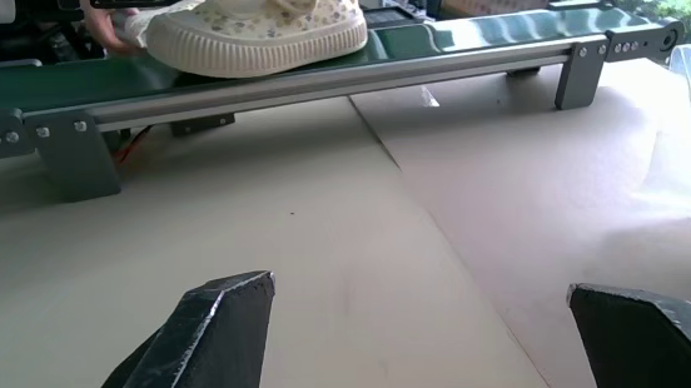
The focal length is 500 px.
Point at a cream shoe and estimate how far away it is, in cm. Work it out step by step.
Location: (288, 18)
Endpoints: (146, 42), (357, 0)
Size in pixels = sqrt((357 - 146)^2 + (42 - 0)^2) = 215 px
Real size ≈ 17.2 cm
Distance = focal length * real size / size in pixels = 500 * 17.2 / 215 = 40.0 cm
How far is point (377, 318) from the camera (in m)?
0.278
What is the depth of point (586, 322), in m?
0.098
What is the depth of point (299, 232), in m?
0.339
